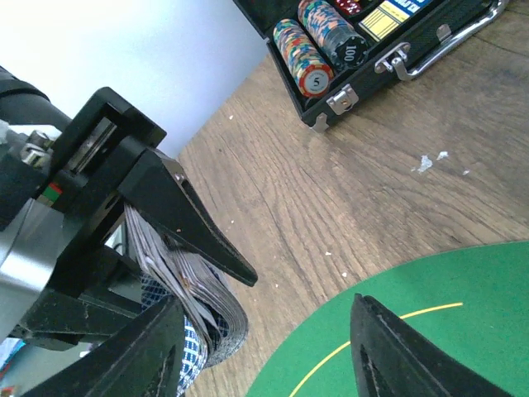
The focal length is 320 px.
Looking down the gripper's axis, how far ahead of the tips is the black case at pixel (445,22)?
25.4 centimetres
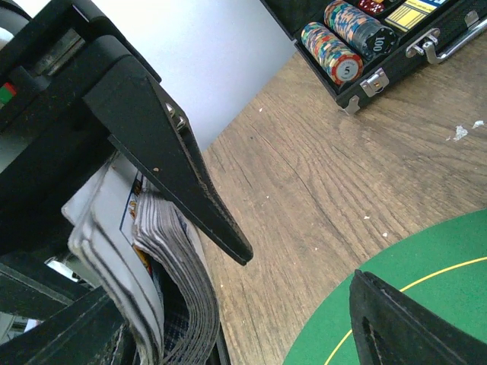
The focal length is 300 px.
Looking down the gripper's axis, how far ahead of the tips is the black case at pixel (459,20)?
27.0 centimetres
